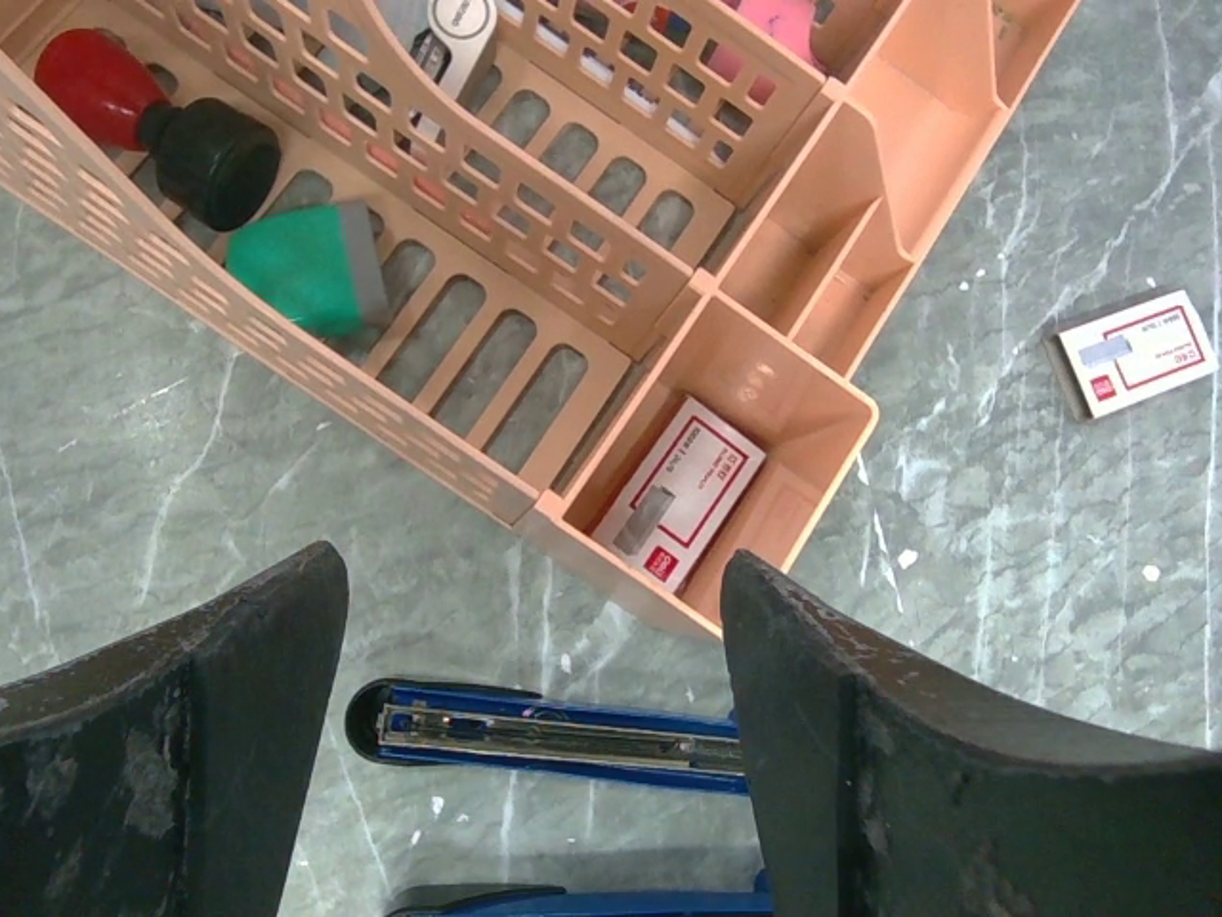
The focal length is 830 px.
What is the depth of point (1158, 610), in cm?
34.5
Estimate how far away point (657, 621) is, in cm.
28.5
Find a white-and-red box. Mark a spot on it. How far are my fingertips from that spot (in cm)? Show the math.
Where the fingertips would meet: at (531, 560), depth: about 14.9 cm
White-and-red box: at (671, 507), depth: about 30.4 cm
Ahead = object depth - fingertip depth = 30.4 - 14.9 = 15.5 cm
Right of the fingertips: about 4.5 cm
Down from the fingertips: about -0.1 cm
Total distance = sqrt(ahead^2 + right^2 + down^2) = sqrt(15.5^2 + 4.5^2 + (-0.1)^2) = 16.1 cm
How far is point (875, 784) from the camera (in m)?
0.075
